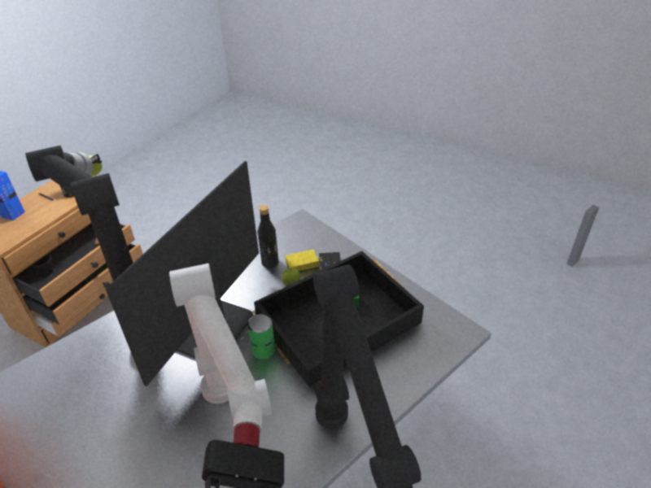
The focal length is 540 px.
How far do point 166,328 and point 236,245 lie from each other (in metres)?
0.337

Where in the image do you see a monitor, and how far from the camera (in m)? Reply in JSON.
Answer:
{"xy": [185, 246], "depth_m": 1.350}

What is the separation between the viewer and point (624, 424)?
2.128 metres

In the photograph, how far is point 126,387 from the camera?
4.760 ft

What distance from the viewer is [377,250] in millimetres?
2966

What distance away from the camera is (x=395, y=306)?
165.5cm

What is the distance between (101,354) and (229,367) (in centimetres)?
64.3

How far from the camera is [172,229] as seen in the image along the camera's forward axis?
50.47 inches

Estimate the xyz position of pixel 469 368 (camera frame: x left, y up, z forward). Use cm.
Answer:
(-63.4, -54.8, 234.9)

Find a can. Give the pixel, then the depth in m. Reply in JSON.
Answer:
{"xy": [261, 336], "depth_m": 1.447}

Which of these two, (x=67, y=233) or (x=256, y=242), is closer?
(x=256, y=242)

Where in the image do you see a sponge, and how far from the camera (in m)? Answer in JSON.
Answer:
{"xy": [303, 260], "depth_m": 1.783}

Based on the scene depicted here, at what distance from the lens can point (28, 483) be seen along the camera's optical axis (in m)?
1.252

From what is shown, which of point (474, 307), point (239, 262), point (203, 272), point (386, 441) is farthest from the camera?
point (474, 307)

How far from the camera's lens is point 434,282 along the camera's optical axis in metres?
2.766

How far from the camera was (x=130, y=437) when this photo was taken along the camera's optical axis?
1.336m

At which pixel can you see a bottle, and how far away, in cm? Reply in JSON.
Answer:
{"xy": [267, 239], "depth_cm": 172.5}

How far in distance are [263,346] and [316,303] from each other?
0.260 meters

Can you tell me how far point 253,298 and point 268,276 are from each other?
10.7cm

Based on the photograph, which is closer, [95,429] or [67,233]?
[95,429]

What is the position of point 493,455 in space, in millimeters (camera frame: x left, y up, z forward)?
(-640, -808, 2041)
